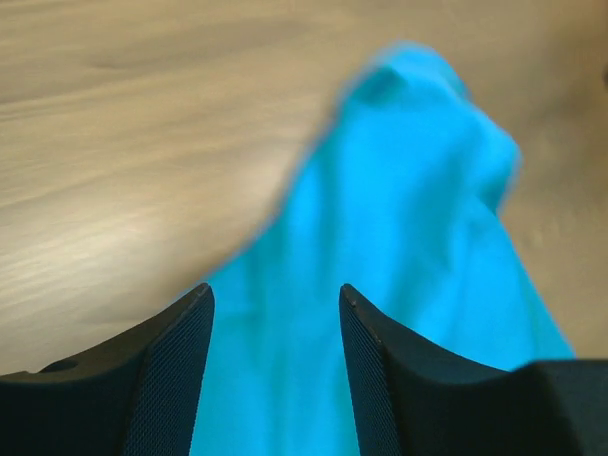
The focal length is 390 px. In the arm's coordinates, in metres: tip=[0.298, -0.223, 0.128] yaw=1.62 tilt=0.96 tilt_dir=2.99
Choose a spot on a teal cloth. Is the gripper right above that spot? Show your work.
Teal cloth: pixel (389, 214)
Where the gripper would land: (239, 285)
Gap right in the picture ≈ 0.093 m
Gap up in the picture ≈ 0.044 m
Picture right, in the arm's axes = (cos(yaw), sin(yaw)) = (cos(1.62), sin(1.62)) = (-0.049, 0.999)
Picture up, in the arm's axes = (-sin(yaw), cos(yaw)) = (-0.999, -0.049)
Move = gap right * picture right + gap up * picture up = 0.093 * (-0.049, 0.999) + 0.044 * (-0.999, -0.049) = (-0.049, 0.091) m
New position = tip + move = (0.298, -0.223) + (-0.049, 0.091) = (0.249, -0.132) m
Distance to move = sqrt((-0.049)^2 + 0.091^2) = 0.103 m
Lined up (within 0.02 m)? 0.103 >= 0.02, so no
